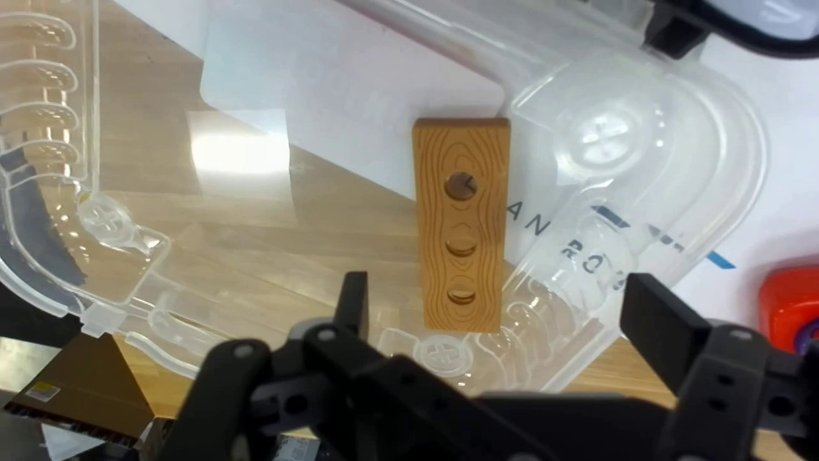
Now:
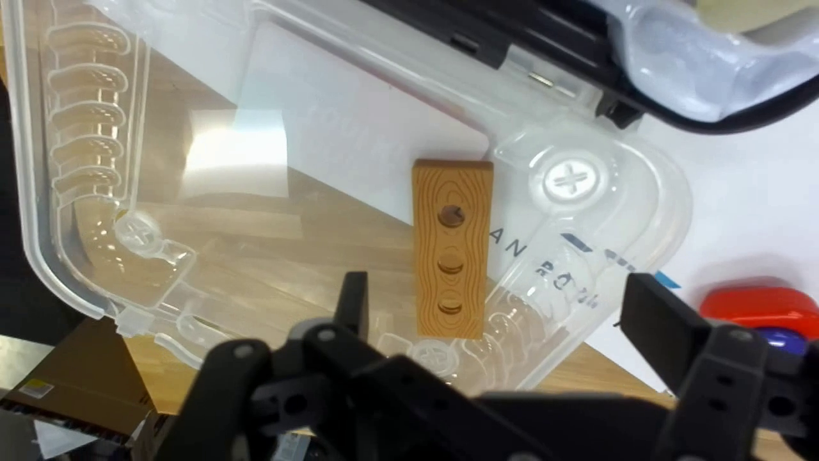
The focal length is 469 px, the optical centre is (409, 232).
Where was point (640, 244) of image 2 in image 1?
[691, 215]
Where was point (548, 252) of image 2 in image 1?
[576, 229]
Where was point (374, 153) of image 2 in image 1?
[368, 113]
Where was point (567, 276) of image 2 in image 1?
[599, 257]
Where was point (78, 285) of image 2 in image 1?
[35, 277]
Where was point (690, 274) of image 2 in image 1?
[747, 252]
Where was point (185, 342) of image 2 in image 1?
[160, 341]
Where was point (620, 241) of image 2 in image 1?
[667, 211]
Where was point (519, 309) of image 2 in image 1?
[542, 297]
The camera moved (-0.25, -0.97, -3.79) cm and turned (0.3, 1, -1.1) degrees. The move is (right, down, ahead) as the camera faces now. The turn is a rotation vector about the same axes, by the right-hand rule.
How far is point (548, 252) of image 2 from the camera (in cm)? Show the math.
In image 1: (576, 229)
Lens distortion: small
With the camera's turn undone = (576, 229) rotated by (-0.3, -1, 1.1) degrees = (567, 235)
Shift in x = 567 - 548 = 19 px
Pixels from centre = 567 - 409 = 158 px
Depth = (focal length * move right - pixels from centre * move ahead) / shift = (469 * (-0.25) - 158 * (-3.79)) / 19 = (-117.25 - (-598.82)) / 19 = 481.57 / 19 = 25.3 cm
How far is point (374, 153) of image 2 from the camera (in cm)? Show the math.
In image 1: (368, 113)
Lens distortion: small
With the camera's turn undone = (368, 113) rotated by (-0.3, -1, 1.1) degrees = (362, 115)
Shift in y = 115 - 153 = -38 px
Pixels from centre = 115 - 232 = -117 px
Depth = (focal length * move down - pixels from centre * move ahead) / shift = (469 * (-0.97) - (-117) * (-3.79)) / (-38) = (-454.93 - 443.43) / (-38) = -898.36 / (-38) = 23.6 cm
